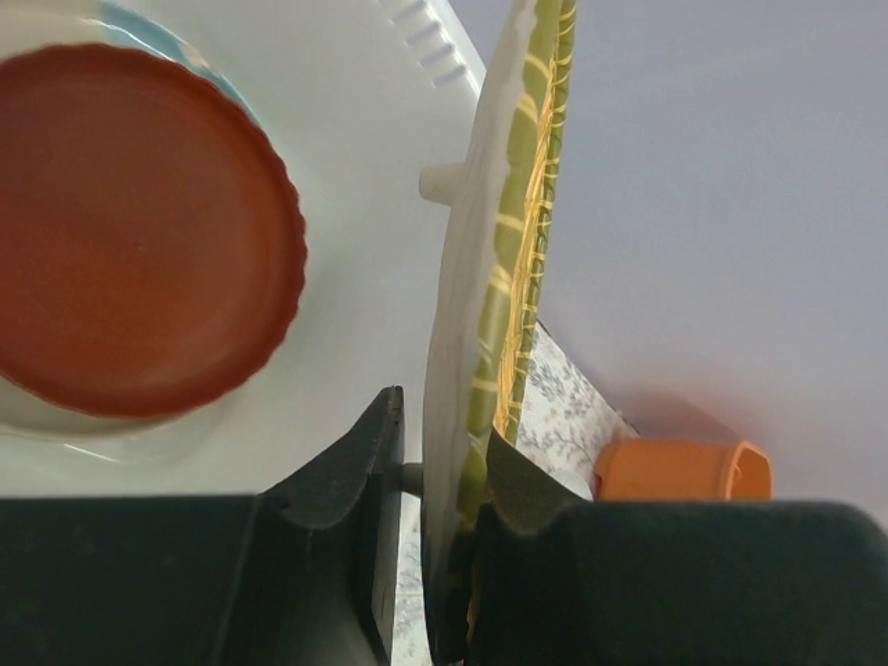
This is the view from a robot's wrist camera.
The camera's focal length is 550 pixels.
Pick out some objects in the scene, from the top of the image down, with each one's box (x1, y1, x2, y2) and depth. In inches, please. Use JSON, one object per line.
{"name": "brown plate", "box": [0, 44, 307, 418], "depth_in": 10.7}
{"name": "orange plastic pot", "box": [594, 438, 773, 501], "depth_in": 27.4}

